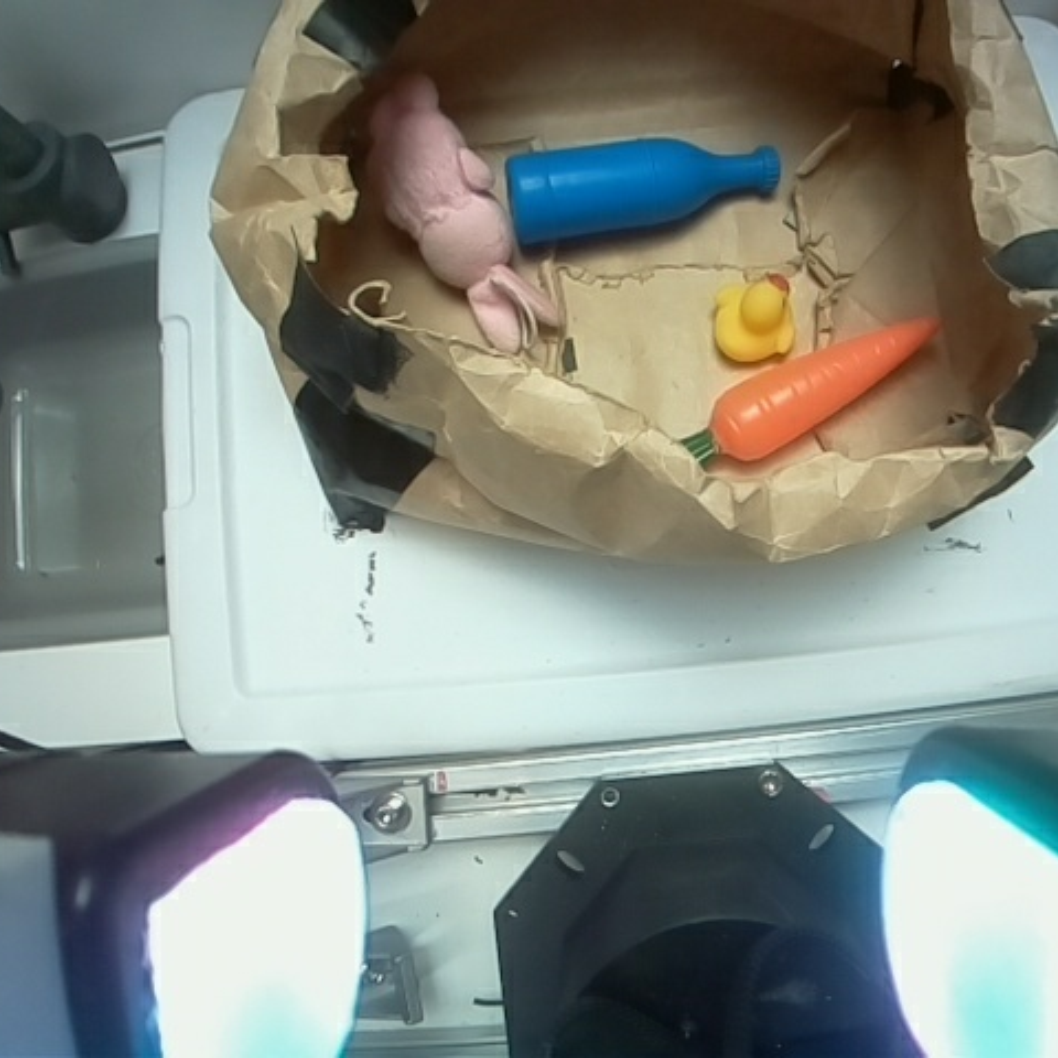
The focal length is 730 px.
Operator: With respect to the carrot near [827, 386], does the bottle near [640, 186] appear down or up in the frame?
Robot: up
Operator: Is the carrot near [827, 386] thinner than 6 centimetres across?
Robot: Yes.
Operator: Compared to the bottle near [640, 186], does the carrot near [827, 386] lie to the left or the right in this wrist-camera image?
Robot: right
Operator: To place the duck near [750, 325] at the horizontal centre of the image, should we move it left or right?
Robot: left
